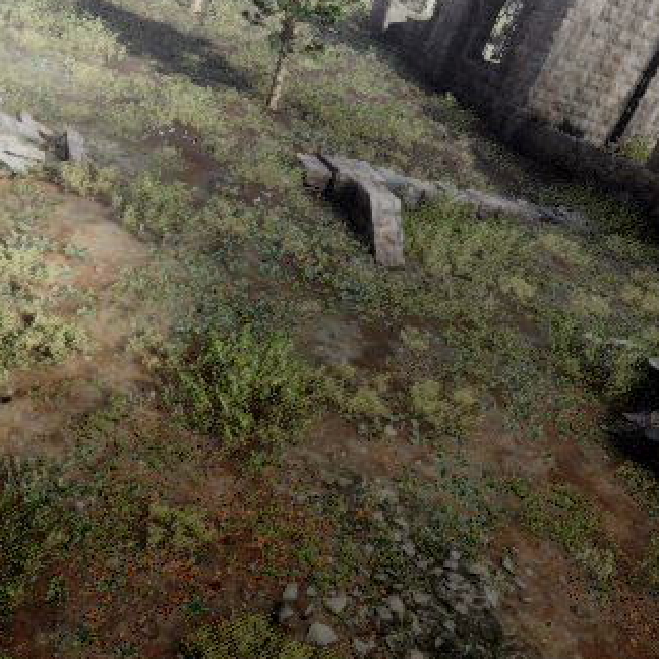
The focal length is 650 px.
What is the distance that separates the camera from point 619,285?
14666mm

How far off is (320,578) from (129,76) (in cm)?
1471

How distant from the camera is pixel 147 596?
5807 millimetres

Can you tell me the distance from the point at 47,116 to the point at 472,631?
1230cm

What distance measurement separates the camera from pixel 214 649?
18.2 ft

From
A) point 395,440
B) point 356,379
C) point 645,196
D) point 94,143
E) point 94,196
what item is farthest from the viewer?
point 645,196

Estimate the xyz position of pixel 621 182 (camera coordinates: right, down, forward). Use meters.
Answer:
(8.34, -4.15, 19.72)

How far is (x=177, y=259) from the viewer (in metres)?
10.4

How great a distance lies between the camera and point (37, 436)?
22.7 feet

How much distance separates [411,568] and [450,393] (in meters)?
3.49

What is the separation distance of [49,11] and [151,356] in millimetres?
14844

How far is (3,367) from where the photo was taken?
7151 millimetres

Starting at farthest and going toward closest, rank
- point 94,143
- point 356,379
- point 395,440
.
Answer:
point 94,143
point 356,379
point 395,440

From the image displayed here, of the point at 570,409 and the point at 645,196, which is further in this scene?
the point at 645,196

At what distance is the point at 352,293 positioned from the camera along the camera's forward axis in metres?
11.8

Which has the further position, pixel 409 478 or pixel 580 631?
pixel 409 478

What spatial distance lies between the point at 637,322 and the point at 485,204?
4.64 metres

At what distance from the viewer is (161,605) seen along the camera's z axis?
5.78 m

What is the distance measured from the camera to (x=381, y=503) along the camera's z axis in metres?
7.48

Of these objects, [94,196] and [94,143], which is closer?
[94,196]

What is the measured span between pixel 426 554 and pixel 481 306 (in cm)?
630

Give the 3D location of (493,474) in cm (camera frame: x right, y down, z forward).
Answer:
(213, 194, 858)

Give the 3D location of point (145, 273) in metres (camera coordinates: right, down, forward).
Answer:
(-2.80, -0.81, 9.75)
